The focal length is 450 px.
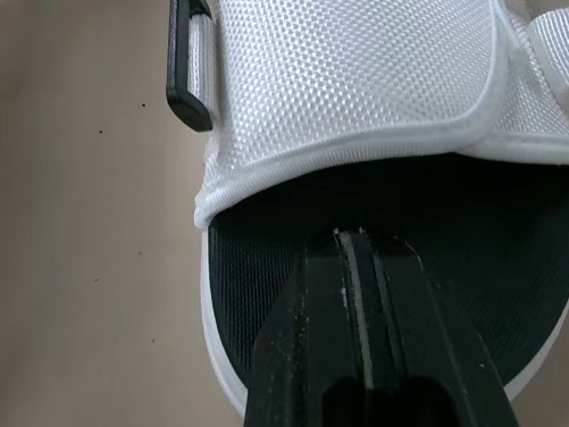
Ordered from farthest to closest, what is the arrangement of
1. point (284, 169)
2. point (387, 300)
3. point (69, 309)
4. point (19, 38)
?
point (19, 38)
point (69, 309)
point (284, 169)
point (387, 300)

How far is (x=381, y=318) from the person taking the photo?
6.3 cm

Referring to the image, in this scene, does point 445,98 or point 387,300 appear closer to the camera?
point 387,300

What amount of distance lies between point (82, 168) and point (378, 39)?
10.3 cm

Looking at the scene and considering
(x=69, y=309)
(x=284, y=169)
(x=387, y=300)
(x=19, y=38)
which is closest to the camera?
(x=387, y=300)

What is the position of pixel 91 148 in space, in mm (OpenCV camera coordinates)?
(-65, -22, 151)

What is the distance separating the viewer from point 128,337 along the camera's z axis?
4.45 inches

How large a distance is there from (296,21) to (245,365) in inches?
2.90

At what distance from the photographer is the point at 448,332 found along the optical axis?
0.061m

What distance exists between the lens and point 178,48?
0.313 feet

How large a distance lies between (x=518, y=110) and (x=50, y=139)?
145mm

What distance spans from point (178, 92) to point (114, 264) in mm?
58

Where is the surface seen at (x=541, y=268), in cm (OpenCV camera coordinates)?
(6.0, 1.3, 9.9)

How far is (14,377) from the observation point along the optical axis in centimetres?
10.9

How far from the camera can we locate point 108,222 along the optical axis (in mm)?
133

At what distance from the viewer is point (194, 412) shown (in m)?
0.103

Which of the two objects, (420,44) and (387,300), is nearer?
(387,300)

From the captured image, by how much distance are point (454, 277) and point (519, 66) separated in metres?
0.060

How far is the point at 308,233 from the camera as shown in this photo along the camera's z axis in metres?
0.095

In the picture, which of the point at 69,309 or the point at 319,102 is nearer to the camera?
the point at 319,102

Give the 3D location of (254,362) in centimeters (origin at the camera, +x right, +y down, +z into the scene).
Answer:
(-0.4, 2.2, 6.5)

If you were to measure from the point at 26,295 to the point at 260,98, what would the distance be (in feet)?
0.273

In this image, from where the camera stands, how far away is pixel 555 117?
108mm
